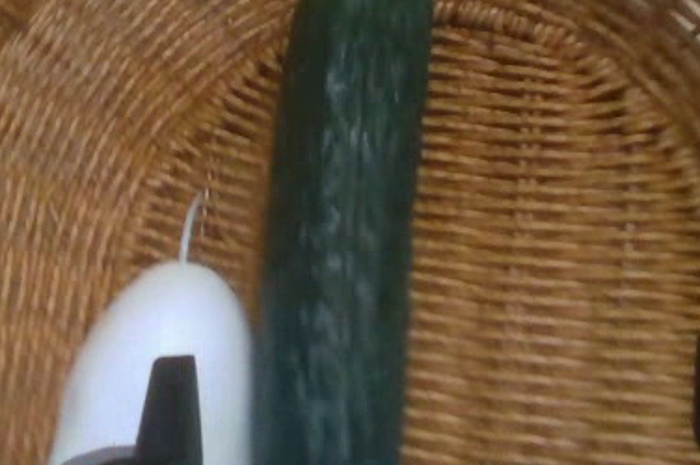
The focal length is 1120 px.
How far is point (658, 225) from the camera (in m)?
0.29
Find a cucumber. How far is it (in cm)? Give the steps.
Location: (345, 287)
Endpoints: (266, 222), (411, 233)
Span in pixels = sqrt((411 - 266)^2 + (233 - 222)^2) = 145 px
Real span ≈ 3.5 cm
Depth = focal length * real span / span in pixels = 1120 * 3.5 / 145 = 27.0 cm
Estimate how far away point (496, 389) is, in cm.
29.3
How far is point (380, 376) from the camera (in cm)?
25.7
